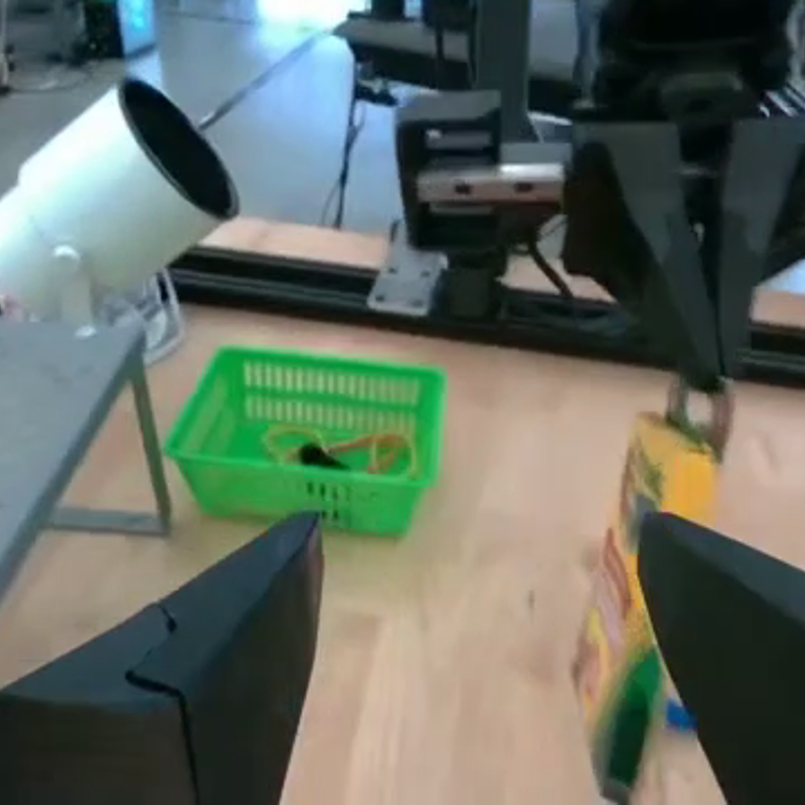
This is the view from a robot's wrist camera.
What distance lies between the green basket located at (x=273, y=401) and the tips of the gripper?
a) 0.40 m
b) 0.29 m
a)
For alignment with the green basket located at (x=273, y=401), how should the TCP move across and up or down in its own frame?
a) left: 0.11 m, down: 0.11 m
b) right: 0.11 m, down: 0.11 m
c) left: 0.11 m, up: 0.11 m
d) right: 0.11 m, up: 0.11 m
a)
